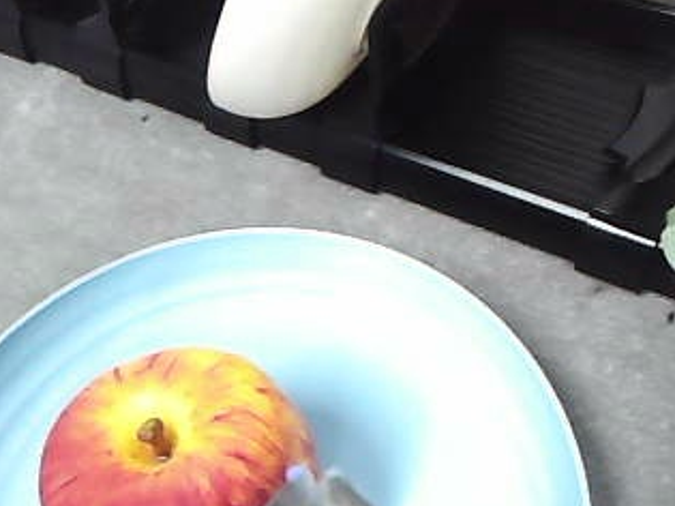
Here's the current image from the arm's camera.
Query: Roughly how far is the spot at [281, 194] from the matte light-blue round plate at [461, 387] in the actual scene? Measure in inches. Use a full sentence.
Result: A string stretched from the spot at [281, 194] to the matte light-blue round plate at [461, 387] would measure 4.3 inches.
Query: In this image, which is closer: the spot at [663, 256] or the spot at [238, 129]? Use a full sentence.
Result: Looking at the spot at [663, 256] and the spot at [238, 129], what sits nearer the lens is the spot at [663, 256].
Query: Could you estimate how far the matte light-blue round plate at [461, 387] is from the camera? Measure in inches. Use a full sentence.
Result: The estimated depth of the matte light-blue round plate at [461, 387] from the camera is 11.7 inches.
